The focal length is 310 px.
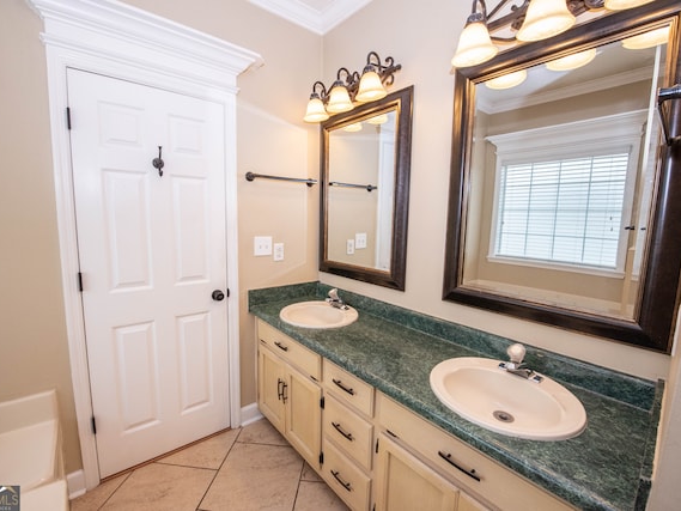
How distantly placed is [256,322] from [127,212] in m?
0.99

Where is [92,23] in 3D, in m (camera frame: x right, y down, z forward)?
(-1.11, -1.04, 1.31)

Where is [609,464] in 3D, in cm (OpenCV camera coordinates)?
(66, 52, 79)

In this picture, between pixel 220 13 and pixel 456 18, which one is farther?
pixel 220 13

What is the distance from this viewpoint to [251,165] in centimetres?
189

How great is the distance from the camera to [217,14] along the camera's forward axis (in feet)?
5.57

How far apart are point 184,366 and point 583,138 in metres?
2.19

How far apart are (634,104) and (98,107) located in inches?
83.8

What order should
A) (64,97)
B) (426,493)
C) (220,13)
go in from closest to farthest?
(426,493) → (64,97) → (220,13)

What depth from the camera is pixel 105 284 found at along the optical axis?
1.48 meters

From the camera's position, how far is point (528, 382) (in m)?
1.14

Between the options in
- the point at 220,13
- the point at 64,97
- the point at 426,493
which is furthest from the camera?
the point at 220,13

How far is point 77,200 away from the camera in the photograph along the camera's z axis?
137 centimetres

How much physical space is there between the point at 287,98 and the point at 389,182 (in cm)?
92

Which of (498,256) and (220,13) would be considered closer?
(498,256)

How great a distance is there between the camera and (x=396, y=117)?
1.68m

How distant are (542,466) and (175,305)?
173 cm

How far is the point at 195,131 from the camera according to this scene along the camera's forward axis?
1669 mm

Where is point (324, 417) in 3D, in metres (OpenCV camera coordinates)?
(-0.08, 0.78, 1.47)

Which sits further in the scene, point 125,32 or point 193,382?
point 193,382

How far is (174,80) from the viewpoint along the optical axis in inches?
61.8

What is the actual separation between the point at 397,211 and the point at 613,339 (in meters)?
1.02

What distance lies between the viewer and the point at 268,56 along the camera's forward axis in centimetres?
190
